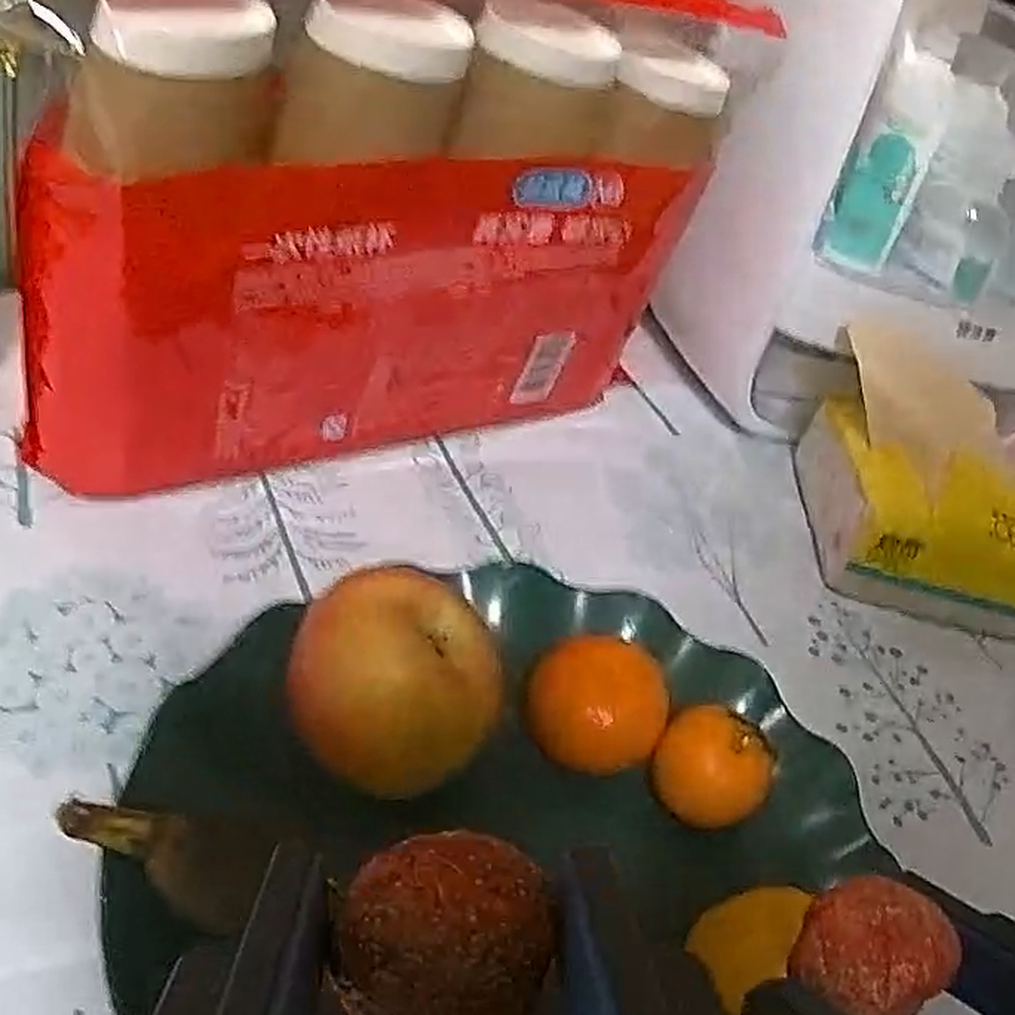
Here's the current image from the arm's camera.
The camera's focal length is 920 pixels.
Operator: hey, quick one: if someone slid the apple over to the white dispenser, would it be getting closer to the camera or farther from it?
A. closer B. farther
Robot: B.
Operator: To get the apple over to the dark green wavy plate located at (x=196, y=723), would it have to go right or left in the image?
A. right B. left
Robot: B.
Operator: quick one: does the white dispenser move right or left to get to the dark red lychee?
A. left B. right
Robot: A.
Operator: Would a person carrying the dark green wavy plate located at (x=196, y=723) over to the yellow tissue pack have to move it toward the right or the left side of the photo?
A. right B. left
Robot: A.
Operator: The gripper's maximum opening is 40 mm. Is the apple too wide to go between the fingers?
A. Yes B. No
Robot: A.
